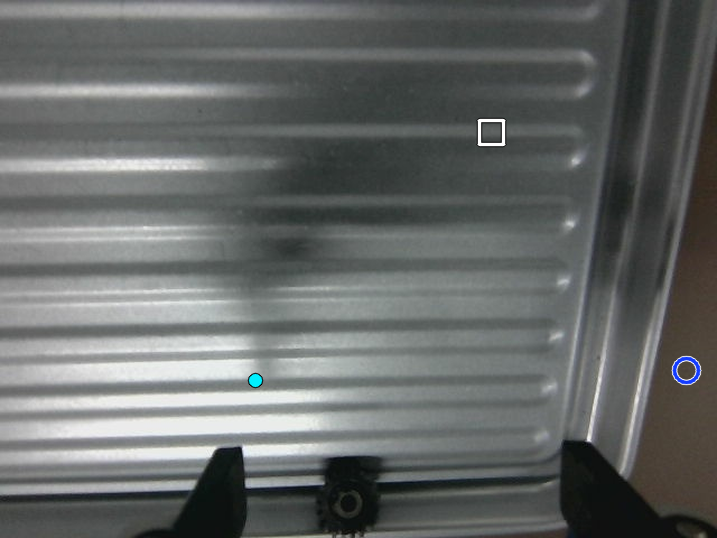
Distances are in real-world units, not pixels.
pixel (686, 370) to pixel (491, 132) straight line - 11.1 cm
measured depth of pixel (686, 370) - 18.1 cm
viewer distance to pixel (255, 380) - 17.2 cm
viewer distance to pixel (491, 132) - 15.2 cm
